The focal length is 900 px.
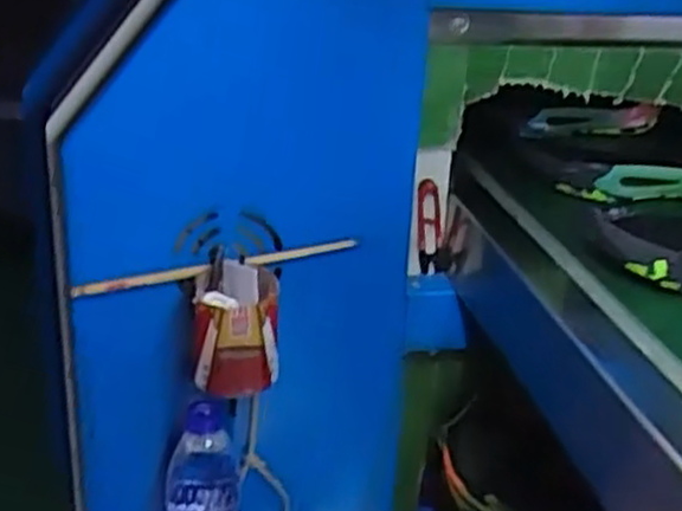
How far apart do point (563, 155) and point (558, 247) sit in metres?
0.153

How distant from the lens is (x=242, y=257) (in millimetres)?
738

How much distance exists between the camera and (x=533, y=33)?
0.752 m

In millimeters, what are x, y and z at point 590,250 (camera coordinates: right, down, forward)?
(189, -4, 671)

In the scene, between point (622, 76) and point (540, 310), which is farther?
point (622, 76)

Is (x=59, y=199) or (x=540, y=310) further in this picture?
(x=59, y=199)

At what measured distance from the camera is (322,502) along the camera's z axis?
107.5 centimetres

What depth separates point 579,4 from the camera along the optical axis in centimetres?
70.4

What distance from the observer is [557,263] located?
689 millimetres

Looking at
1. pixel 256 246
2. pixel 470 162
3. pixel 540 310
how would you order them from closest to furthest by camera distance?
pixel 540 310 < pixel 256 246 < pixel 470 162

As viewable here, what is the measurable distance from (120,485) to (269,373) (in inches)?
8.60

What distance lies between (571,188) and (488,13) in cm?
19.1

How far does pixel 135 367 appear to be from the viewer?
0.790 meters

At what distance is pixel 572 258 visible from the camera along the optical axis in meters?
0.685

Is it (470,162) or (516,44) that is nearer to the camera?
(516,44)

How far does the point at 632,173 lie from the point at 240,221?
35.1 cm

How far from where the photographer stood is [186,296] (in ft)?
2.452

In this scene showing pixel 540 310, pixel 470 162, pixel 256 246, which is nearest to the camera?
pixel 540 310

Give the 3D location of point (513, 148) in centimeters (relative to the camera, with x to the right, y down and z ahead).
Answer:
(16.7, -10.4, 85.5)

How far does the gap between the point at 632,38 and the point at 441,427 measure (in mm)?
446

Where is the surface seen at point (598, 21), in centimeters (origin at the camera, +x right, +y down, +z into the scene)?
(21.5, -19.5, 73.0)

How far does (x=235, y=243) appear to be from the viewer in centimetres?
74.1

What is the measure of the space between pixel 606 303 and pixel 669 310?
0.142 feet
